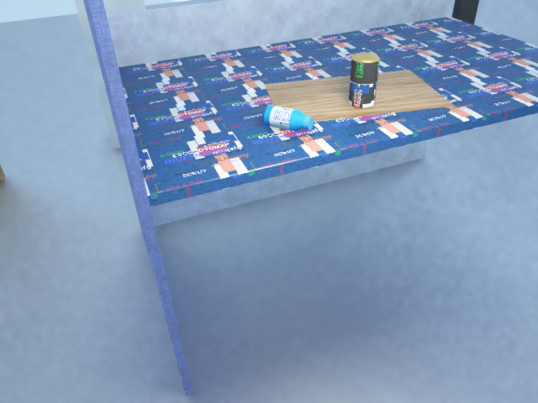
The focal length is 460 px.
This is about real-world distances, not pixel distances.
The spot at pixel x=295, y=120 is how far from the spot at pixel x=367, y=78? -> 0.220 m
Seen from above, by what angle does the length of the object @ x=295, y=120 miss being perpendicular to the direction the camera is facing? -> 27°
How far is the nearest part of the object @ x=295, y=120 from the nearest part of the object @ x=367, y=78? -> 0.158 m
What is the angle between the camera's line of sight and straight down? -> 54°
